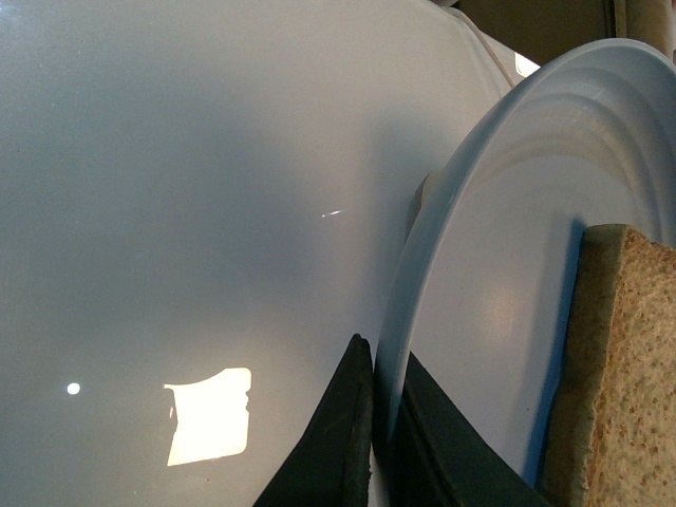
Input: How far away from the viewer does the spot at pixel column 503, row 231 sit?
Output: 0.133 meters
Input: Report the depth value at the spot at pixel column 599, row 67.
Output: 0.128 meters
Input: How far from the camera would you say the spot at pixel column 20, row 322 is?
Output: 0.258 meters
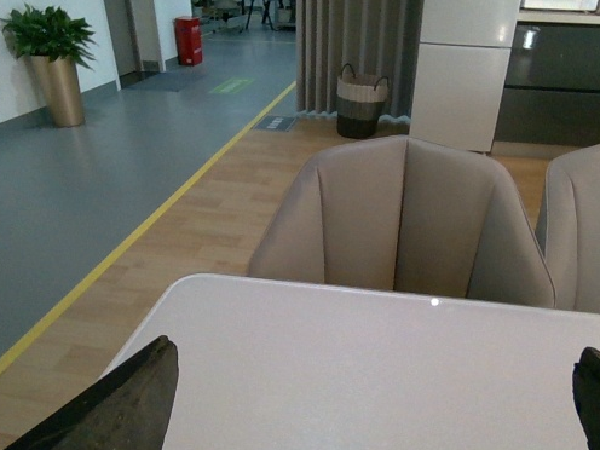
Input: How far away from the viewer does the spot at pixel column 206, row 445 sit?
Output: 0.493 meters
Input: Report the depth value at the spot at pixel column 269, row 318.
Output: 0.696 meters
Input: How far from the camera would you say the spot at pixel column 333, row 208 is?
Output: 0.791 meters
